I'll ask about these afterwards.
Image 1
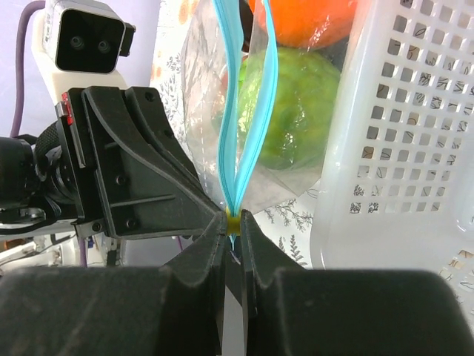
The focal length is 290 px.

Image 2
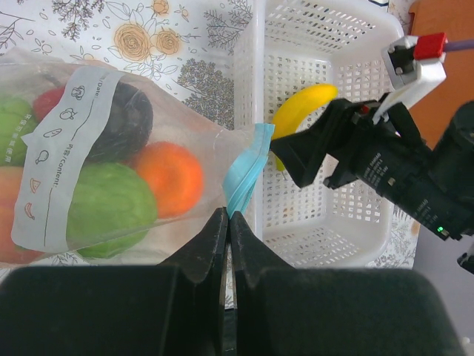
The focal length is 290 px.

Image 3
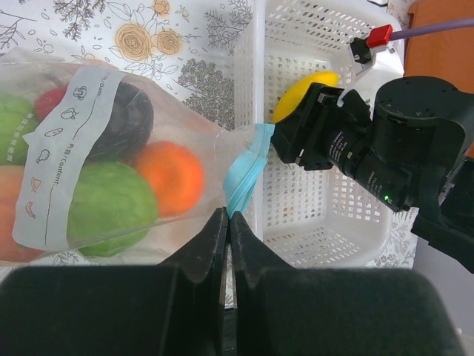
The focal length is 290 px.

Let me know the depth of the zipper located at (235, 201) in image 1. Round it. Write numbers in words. Fourteen centimetres
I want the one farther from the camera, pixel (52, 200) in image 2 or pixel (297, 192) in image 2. Pixel (297, 192) in image 2
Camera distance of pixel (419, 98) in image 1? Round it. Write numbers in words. Sixteen centimetres
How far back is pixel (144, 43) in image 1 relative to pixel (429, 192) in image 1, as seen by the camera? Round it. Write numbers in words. Forty-six centimetres
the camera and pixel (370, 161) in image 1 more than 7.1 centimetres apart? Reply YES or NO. YES
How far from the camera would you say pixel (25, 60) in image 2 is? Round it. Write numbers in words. Twenty-seven centimetres
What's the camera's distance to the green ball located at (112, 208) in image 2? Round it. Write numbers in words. Twenty-two centimetres
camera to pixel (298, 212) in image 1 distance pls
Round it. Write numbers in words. Thirty-one centimetres
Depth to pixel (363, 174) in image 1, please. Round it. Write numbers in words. Sixteen centimetres
